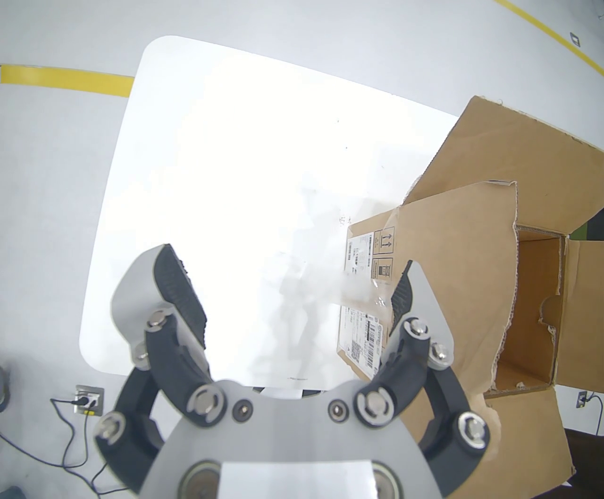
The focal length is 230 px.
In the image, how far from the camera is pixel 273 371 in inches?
15.44

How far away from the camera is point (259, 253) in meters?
0.40

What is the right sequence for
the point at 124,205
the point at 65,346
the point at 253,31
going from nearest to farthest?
the point at 124,205 < the point at 65,346 < the point at 253,31

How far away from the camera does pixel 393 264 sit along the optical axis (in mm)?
259

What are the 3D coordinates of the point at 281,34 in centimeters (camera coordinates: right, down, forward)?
(-6.6, -107.7, 106.2)

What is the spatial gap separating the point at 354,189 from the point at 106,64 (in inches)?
50.15

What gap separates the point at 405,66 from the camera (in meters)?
1.18

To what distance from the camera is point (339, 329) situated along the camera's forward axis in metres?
0.42

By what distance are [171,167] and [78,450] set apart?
1272 millimetres

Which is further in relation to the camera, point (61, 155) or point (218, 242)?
point (61, 155)

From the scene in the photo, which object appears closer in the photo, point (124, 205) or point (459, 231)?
point (459, 231)

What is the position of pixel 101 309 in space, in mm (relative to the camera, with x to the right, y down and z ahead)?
(-309, 93, 347)

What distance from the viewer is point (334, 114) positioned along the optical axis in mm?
428

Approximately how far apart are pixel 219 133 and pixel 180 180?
0.351 feet

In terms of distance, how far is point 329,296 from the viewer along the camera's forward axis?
1.362 ft

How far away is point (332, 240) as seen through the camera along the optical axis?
0.42m

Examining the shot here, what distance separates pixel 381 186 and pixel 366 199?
0.139 feet

